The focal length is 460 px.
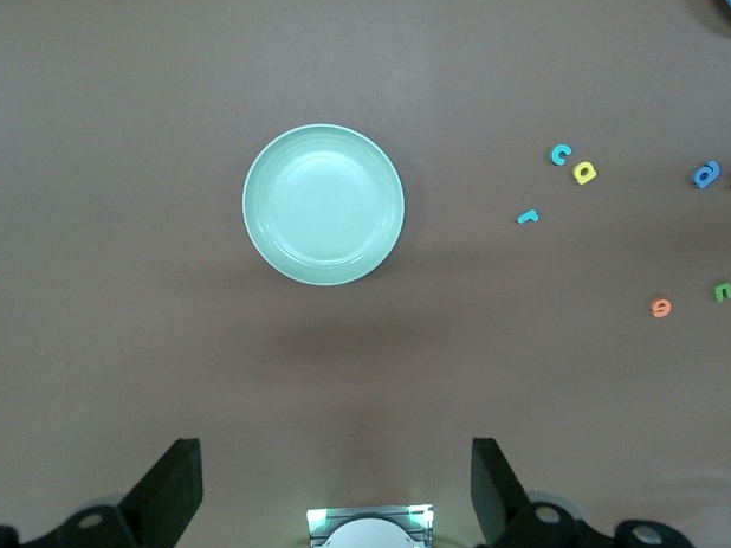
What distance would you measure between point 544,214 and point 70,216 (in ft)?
2.015

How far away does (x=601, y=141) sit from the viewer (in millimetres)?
577

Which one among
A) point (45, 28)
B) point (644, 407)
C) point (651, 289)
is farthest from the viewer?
point (644, 407)

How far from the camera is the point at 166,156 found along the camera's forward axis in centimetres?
57.0

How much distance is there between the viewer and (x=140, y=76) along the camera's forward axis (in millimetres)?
546

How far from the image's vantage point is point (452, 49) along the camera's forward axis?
0.545 meters

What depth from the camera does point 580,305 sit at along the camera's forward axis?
63.2 centimetres

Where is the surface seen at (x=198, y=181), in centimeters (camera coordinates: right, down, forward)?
(-21.1, -11.7, 57.8)

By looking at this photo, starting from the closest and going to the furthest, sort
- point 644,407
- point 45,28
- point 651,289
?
point 45,28 → point 651,289 → point 644,407

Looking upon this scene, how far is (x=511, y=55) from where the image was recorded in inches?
21.57

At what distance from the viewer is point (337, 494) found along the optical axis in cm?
70.3

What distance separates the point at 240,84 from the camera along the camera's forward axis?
1.807ft

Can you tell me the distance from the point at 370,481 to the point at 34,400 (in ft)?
1.646

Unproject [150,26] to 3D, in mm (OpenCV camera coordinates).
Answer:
(-251, -289, 532)

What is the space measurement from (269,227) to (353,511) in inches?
18.14

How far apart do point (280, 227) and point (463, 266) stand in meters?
0.245

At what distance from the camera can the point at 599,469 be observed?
70.1cm

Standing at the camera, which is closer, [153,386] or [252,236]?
[252,236]

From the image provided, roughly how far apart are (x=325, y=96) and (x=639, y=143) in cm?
40.1

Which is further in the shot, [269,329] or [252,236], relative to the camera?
[269,329]

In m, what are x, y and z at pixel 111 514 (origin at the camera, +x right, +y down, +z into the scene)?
(-0.060, 0.056, 0.107)

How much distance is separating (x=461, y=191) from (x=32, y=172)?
54.2 centimetres
